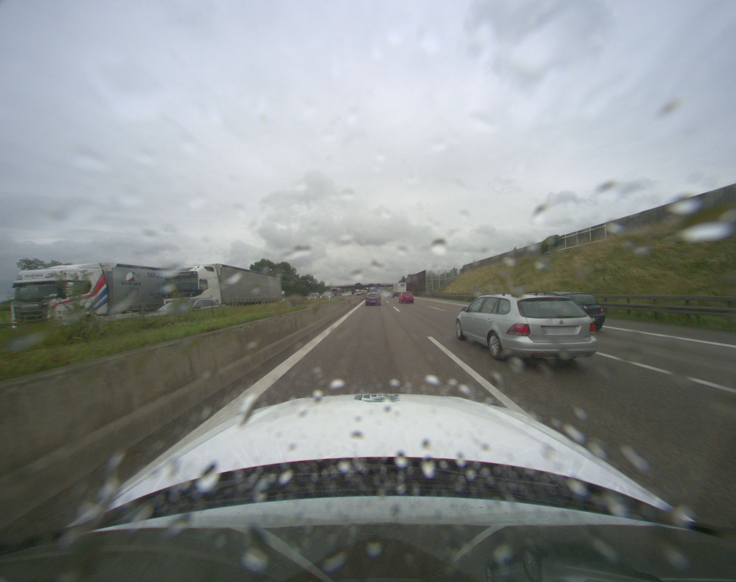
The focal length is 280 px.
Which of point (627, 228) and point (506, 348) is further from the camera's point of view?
point (627, 228)

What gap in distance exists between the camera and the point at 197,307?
784 cm

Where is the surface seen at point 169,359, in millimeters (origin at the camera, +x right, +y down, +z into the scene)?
(-2602, 880, 3522)

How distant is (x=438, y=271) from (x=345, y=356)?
244 ft

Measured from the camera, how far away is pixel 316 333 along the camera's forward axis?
1031cm

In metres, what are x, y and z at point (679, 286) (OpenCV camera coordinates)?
(17.30, -0.14, 15.58)

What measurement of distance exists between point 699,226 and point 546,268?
45.3ft

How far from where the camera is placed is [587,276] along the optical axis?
24.2 m

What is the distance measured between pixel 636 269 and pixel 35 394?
2775cm

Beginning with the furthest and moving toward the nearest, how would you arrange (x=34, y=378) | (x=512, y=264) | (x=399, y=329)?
(x=512, y=264) > (x=399, y=329) > (x=34, y=378)

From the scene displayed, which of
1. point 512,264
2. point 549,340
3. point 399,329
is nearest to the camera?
point 549,340

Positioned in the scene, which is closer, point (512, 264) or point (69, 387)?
point (69, 387)

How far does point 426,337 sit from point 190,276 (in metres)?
17.5

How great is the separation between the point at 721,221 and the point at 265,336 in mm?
28693

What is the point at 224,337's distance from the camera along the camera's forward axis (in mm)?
4799

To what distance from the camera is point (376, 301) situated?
28995 mm

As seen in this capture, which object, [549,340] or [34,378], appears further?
[549,340]

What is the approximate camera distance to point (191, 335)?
4.18 metres

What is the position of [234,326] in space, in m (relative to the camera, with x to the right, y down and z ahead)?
(-2.68, 0.71, 5.33)

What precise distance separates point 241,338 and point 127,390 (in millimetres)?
2545

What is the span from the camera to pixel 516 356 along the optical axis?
16.6 feet

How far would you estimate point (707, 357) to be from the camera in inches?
232

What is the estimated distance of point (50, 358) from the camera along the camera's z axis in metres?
2.94
